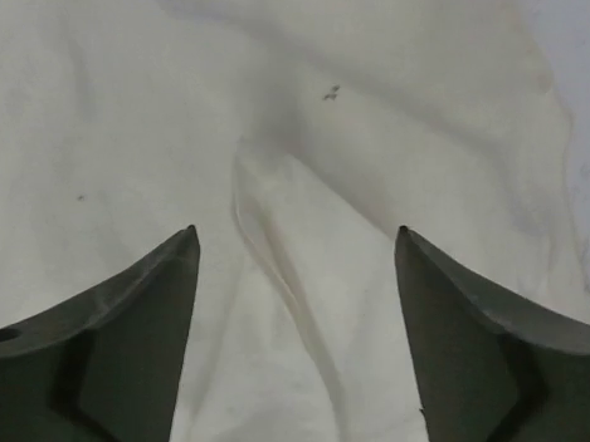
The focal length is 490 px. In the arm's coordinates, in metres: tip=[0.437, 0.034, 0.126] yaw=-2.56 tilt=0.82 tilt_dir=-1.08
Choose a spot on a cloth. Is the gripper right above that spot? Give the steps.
Cloth: pixel (154, 62)
Going straight down, the gripper lands at: (277, 203)
Gap right in the image ~ -0.062 m
Gap up in the image ~ 0.072 m
Image right, in the arm's axes = (cos(yaw), sin(yaw)) = (cos(-2.56), sin(-2.56)) = (-0.836, -0.549)
Image up, in the arm's axes = (-sin(yaw), cos(yaw)) = (0.549, -0.836)
Move = gap right * image right + gap up * image up = -0.062 * (-0.836, -0.549) + 0.072 * (0.549, -0.836) = (0.091, -0.026) m
Goal = tip + move = (0.437, 0.034) + (0.091, -0.026) = (0.528, 0.008) m
Distance to move = sqrt(0.091**2 + (-0.026)**2) = 0.095 m
Lined up (within 0.02 m)? 0.095 >= 0.02, so no
